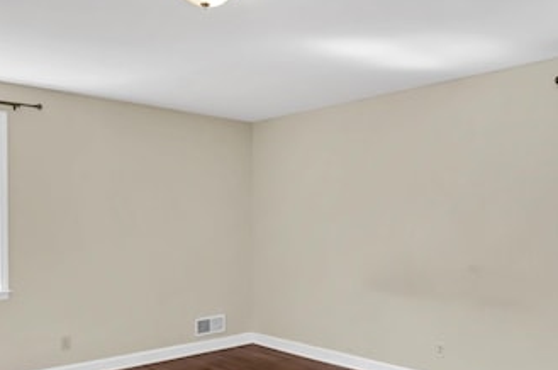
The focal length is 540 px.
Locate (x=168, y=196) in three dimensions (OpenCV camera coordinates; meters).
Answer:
(-1.04, 0.13, 5.56)

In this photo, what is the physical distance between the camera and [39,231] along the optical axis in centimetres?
487

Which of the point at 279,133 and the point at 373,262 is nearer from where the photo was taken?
the point at 373,262

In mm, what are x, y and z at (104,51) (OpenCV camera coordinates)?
(-1096, -845, 3850)

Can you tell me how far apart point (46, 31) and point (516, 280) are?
11.1 feet

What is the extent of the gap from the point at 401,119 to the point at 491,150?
937 mm

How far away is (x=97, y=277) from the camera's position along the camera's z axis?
513 centimetres

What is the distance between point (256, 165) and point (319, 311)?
1.80m

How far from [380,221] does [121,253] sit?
7.92 ft

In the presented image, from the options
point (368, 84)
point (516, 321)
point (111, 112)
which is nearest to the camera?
point (516, 321)

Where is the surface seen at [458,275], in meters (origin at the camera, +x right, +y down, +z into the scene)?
(1.40, 0.71, 4.00)

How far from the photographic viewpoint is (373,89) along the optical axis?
4562 mm

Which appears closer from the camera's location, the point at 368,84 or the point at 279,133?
the point at 368,84

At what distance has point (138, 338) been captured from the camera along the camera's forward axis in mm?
5282

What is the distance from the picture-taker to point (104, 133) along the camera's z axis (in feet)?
17.2

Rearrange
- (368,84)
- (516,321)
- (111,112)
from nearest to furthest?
1. (516,321)
2. (368,84)
3. (111,112)

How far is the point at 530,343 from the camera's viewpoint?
3.46 m

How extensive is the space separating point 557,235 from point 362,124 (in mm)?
2091

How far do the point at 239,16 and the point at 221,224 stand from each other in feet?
10.2

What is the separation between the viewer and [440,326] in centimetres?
411

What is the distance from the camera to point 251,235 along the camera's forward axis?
610cm

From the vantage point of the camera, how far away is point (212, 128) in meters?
5.91

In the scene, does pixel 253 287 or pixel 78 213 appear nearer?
pixel 78 213
